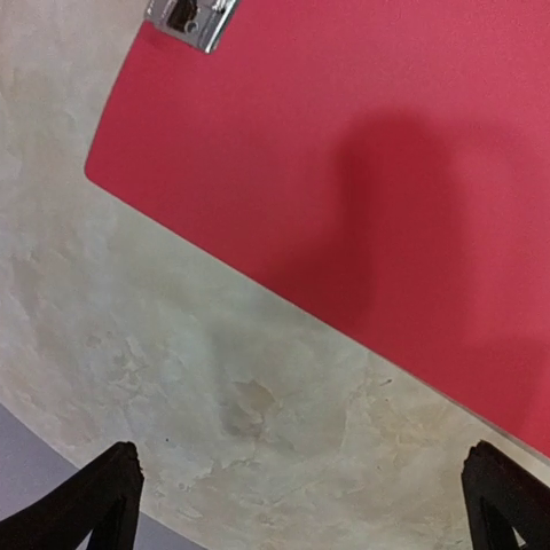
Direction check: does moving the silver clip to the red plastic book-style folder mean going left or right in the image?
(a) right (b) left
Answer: (a)
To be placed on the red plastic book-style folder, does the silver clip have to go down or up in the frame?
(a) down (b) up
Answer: (a)
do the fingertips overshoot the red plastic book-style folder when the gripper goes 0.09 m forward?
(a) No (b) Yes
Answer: (b)
